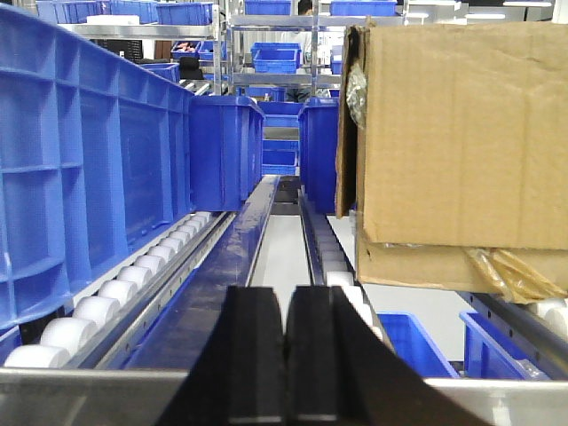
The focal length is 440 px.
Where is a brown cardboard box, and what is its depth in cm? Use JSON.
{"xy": [461, 142], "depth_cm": 33.2}
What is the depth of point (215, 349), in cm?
8.4
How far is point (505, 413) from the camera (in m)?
0.209
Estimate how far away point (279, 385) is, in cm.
7.3
